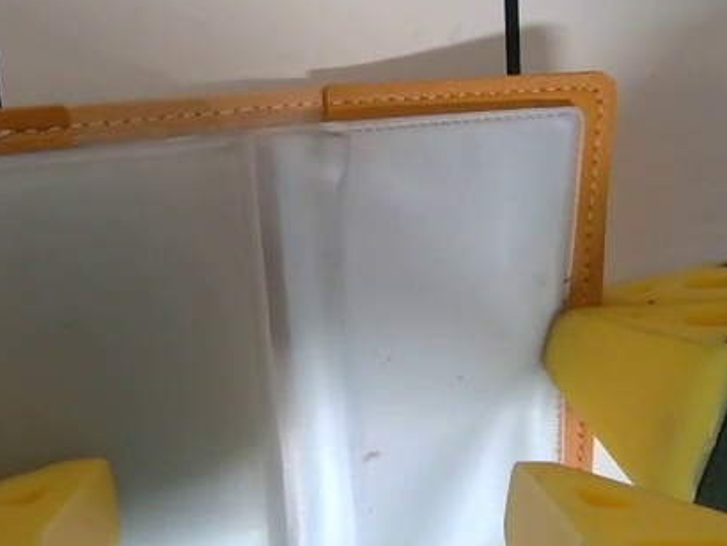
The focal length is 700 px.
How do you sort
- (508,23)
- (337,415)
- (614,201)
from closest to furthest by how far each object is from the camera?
(337,415), (508,23), (614,201)

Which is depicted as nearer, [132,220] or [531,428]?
[132,220]

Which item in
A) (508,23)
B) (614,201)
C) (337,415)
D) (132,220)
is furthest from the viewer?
(614,201)

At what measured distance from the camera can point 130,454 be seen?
94mm

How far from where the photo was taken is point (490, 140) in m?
0.125

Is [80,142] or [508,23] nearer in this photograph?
[80,142]

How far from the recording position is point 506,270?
0.134m

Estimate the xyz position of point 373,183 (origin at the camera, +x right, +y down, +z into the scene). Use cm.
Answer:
(0.1, -1.4, 11.3)

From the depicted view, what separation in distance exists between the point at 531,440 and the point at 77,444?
0.309 ft

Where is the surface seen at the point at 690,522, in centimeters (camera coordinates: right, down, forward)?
(3.4, 2.6, 7.7)

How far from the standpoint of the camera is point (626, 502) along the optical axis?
81 mm

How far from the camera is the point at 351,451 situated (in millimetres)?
122

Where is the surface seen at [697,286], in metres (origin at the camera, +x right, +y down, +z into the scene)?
(0.070, 0.003, 0.153)

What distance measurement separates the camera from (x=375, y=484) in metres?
0.126

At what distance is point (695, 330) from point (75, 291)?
0.326 ft

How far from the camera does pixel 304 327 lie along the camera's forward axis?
11.0cm

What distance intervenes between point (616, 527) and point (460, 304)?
5.9 cm

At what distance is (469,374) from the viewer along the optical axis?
13.4 centimetres

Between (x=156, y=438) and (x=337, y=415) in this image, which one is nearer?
(x=156, y=438)

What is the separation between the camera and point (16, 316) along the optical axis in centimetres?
8.3

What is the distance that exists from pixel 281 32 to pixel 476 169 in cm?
4.1

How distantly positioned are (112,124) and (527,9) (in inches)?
3.52

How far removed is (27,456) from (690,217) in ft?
0.542
